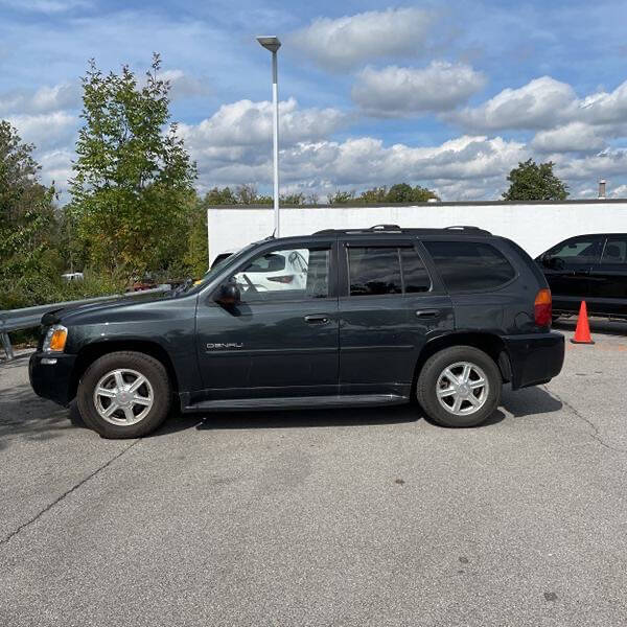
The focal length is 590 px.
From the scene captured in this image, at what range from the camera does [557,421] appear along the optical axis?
18.4 feet

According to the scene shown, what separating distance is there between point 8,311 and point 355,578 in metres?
8.17

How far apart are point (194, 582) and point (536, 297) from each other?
3.96 m

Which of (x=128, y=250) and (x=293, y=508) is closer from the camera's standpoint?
(x=293, y=508)

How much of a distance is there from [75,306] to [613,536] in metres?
4.85

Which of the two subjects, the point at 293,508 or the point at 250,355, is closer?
the point at 293,508

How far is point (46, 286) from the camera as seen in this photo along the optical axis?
39.9ft

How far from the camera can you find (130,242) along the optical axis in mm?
15625

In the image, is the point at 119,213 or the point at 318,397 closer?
the point at 318,397

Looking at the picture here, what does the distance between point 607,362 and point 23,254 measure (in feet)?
34.3

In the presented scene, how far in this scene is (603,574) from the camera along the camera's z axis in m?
2.99

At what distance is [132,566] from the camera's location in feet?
10.2

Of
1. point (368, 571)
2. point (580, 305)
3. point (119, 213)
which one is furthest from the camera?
point (119, 213)

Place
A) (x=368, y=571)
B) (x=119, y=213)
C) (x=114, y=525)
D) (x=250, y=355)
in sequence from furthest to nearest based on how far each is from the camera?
(x=119, y=213) → (x=250, y=355) → (x=114, y=525) → (x=368, y=571)

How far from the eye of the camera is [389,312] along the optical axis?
523 centimetres

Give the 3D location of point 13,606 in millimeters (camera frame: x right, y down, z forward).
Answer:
(-1425, 1390, 2787)

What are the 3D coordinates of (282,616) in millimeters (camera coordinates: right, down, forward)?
(-141, 1384, 2689)

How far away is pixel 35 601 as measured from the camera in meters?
2.83

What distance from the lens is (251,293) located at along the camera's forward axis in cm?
522

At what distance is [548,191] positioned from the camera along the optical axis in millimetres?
55062

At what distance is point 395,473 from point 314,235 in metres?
2.31

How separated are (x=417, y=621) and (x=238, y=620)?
31.8 inches

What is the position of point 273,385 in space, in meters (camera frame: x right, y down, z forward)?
(-0.35, 0.63, 5.17)
